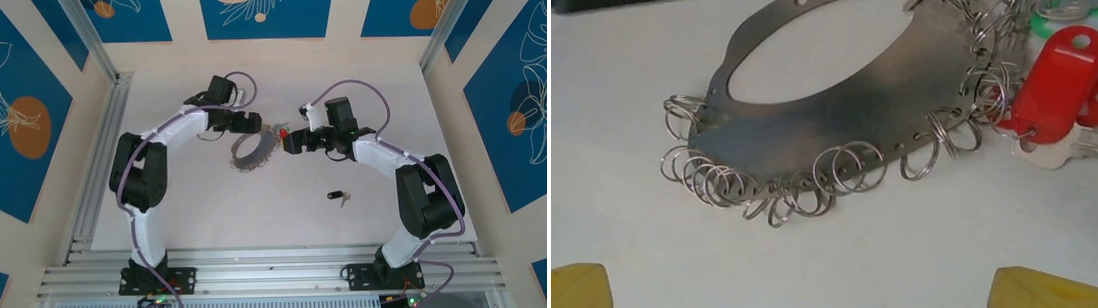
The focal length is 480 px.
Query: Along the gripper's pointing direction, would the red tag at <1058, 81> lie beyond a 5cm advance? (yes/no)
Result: yes
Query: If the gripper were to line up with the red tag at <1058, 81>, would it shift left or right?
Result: right
